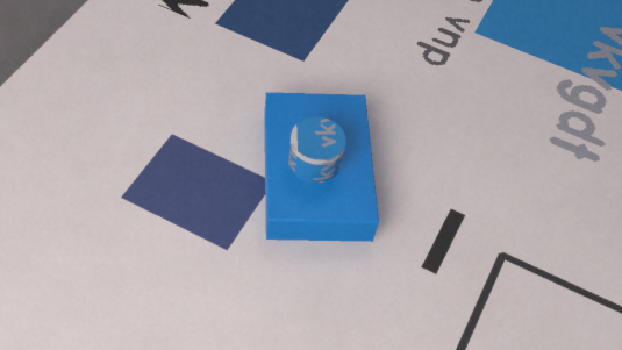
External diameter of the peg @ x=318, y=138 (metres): 0.024
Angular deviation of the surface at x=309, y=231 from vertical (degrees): 0
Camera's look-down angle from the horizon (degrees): 53
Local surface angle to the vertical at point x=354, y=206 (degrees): 90
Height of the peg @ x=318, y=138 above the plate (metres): 0.016
